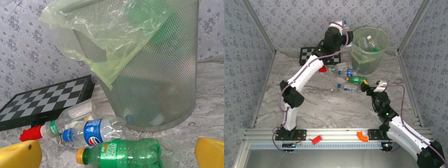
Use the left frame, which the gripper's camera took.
Still short of the green bottle at [124, 156] after the jaws advance 50 mm straight ahead? True or false?
true
What's the lateral misalignment of the green bottle at [124, 156] relative to the jaws? Report lengths in mm.
12 mm to the right
vertical offset of the green bottle at [124, 156] from the tool axis in the gripper's frame? Report lengths in mm.
139 mm down
